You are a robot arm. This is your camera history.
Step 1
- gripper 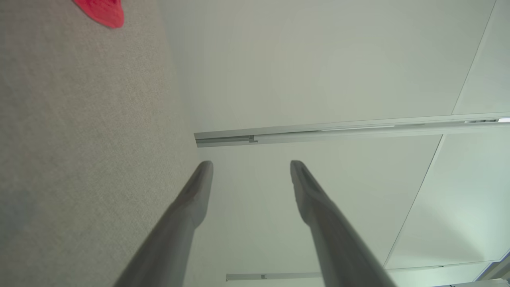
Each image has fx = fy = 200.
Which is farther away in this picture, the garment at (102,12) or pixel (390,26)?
Pixel (390,26) is further away.
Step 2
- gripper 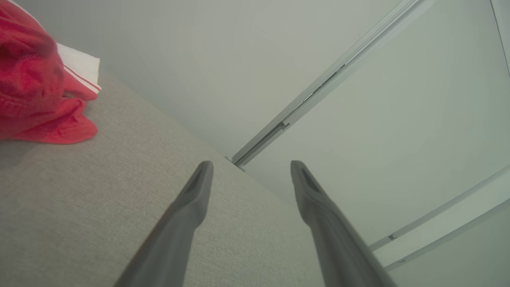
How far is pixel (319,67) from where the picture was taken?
63.7 centimeters or so.
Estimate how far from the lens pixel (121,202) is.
That's 20.1 centimeters.
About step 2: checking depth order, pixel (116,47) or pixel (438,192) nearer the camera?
That would be pixel (116,47).
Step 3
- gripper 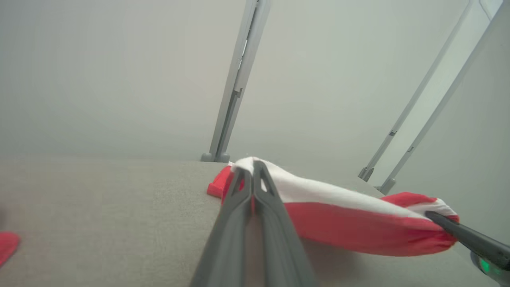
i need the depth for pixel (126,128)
It's about 56.5 centimeters away.
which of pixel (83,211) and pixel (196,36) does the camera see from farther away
Looks like pixel (196,36).
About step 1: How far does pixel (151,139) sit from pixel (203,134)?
Roughly 50.8 centimeters.
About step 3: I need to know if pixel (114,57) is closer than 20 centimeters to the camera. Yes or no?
No
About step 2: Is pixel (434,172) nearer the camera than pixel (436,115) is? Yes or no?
No
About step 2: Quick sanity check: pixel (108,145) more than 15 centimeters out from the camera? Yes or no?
Yes
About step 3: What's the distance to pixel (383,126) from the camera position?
It's about 108.5 centimeters away.
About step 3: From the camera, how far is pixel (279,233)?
6.6 centimeters from the camera.
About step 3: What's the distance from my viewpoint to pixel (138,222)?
That's 24.5 centimeters.
